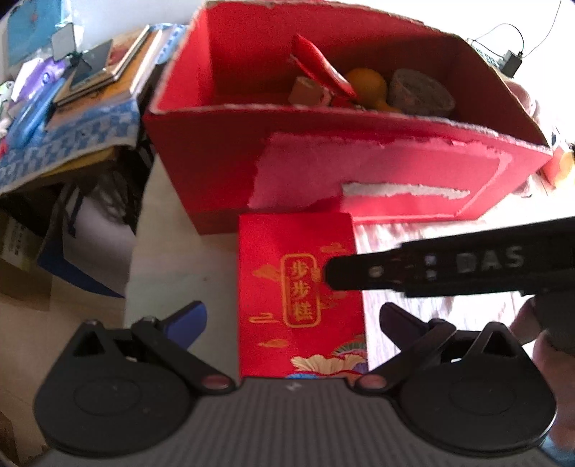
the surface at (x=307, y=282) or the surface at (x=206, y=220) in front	the surface at (x=307, y=282)
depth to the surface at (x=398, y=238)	23.2 cm
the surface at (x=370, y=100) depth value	25.5 cm
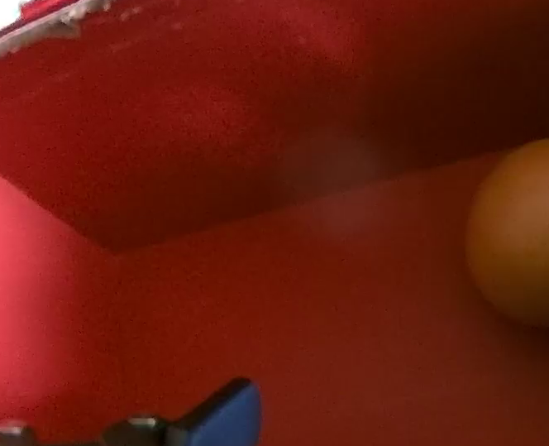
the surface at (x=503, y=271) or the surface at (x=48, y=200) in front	the surface at (x=503, y=271)
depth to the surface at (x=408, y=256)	21.5 cm
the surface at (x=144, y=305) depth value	24.8 cm
